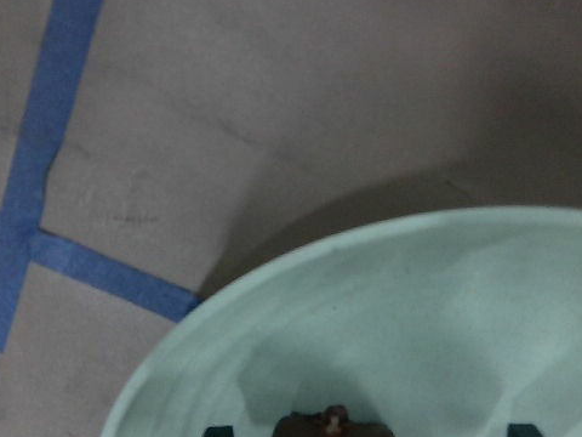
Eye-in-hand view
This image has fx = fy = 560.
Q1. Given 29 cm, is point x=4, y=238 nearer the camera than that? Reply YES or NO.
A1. YES

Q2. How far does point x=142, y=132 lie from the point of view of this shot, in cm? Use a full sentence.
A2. Looking through the camera, point x=142, y=132 is about 13.4 cm away.

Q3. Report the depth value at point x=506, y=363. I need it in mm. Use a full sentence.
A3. The range from the camera to point x=506, y=363 is 140 mm.

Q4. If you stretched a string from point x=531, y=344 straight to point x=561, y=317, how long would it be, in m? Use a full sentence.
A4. The straight-line distance between point x=531, y=344 and point x=561, y=317 is 0.010 m.

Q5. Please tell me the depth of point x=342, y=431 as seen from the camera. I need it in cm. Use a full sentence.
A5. Point x=342, y=431 appears at a camera distance of 13.6 cm.

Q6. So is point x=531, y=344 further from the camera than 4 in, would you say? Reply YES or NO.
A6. YES

